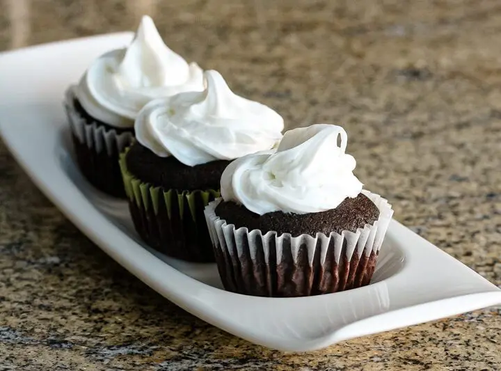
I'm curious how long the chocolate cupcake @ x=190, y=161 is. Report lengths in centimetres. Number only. 7.0
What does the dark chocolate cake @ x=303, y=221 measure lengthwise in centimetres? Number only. 5.8
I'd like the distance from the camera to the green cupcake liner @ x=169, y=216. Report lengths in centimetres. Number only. 51.5
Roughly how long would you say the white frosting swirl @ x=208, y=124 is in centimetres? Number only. 6.0
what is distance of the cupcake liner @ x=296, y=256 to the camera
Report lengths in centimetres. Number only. 46.5
